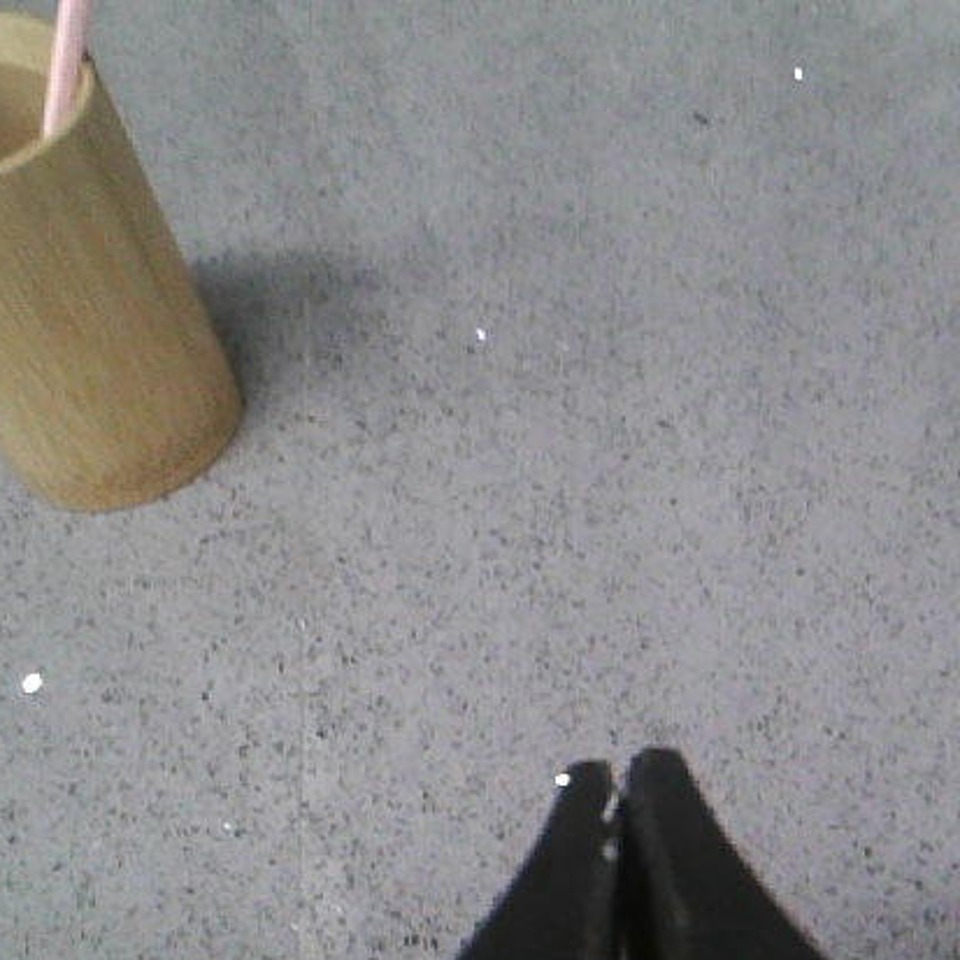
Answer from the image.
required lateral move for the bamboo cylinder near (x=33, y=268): Left
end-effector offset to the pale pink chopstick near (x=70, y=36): Left by 14.4 cm, then up by 8.6 cm, then forward by 22.1 cm
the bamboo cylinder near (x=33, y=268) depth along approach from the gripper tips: 20.2 cm
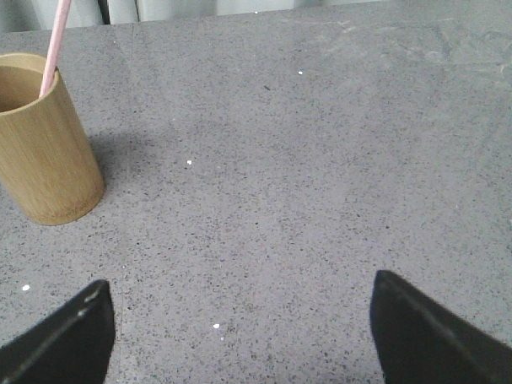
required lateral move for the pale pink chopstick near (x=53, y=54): Left
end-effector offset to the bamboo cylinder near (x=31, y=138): Left by 15.6 cm, then up by 0.1 cm, then forward by 19.9 cm
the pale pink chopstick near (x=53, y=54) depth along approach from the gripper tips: 22.5 cm
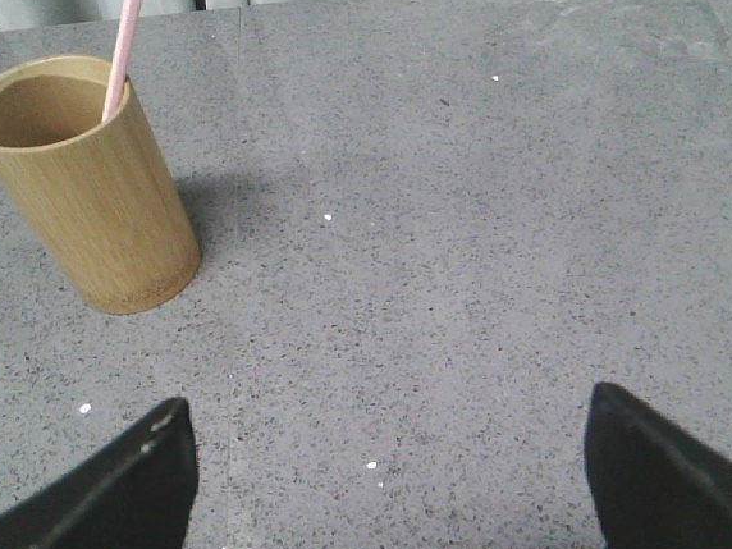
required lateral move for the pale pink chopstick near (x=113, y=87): Left
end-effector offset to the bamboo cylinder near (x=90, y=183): Left by 14.7 cm, then up by 0.0 cm, then forward by 20.1 cm
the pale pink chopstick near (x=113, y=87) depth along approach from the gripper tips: 22.7 cm
